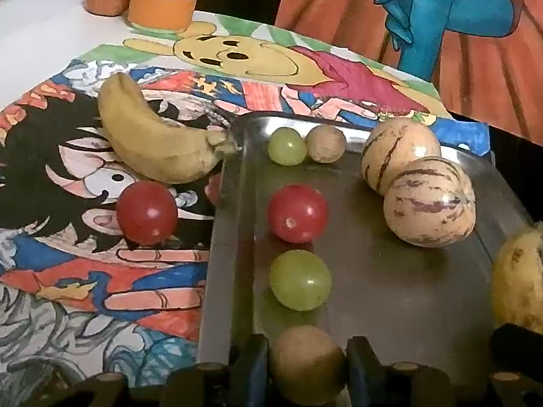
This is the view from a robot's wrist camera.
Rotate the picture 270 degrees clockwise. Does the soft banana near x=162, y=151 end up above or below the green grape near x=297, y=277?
below

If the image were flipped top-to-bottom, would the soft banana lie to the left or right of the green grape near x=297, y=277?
left

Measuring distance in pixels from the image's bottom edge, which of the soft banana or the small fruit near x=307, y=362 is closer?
the small fruit

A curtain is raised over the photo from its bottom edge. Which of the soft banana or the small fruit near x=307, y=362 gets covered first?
the small fruit

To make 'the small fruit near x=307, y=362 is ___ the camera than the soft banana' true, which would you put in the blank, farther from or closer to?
closer to

